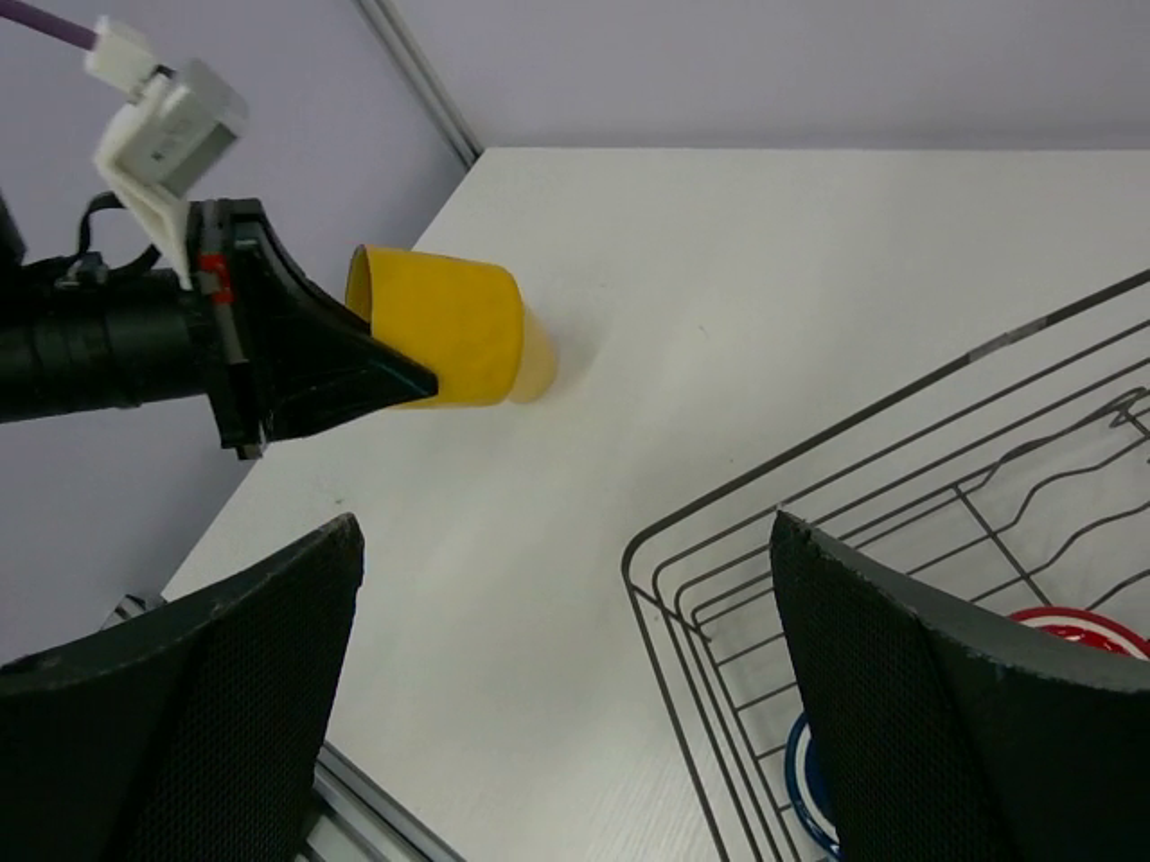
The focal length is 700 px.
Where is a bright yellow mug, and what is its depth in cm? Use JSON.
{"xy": [457, 315], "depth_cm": 36.0}
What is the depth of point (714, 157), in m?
0.762
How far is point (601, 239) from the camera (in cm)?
76.7
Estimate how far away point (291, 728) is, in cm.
11.1
